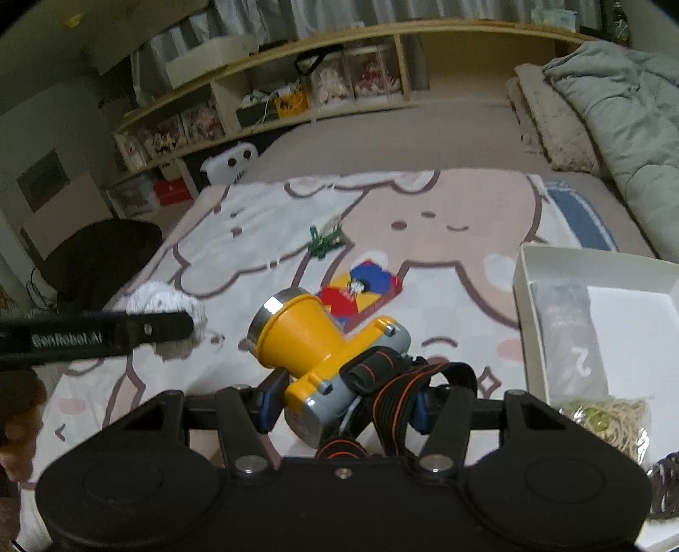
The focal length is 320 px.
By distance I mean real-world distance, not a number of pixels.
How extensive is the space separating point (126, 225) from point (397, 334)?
4.041 feet

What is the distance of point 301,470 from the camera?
5.4 centimetres

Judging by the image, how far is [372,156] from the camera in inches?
26.81

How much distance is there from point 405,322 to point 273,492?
0.30 meters

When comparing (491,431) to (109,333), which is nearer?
(109,333)

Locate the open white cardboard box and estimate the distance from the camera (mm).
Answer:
(520, 289), 296 mm

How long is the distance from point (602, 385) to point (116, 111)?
2874mm

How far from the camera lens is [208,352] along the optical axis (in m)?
0.35

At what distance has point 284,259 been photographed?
45.3cm

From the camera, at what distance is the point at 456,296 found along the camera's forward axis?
34.6 centimetres

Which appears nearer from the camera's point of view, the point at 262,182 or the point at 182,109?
the point at 262,182

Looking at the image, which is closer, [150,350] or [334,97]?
[150,350]

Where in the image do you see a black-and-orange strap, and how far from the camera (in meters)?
(388, 403), 0.110 meters

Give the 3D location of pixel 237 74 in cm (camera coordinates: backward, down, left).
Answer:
(-102.2, -92.2, 46.1)

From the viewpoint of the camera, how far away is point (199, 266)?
0.48 meters

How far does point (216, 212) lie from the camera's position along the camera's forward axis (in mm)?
585

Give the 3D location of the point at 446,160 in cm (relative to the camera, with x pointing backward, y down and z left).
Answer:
(-62.0, -29.3, -21.6)

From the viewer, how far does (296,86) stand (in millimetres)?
1008

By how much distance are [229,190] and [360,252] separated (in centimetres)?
37.5
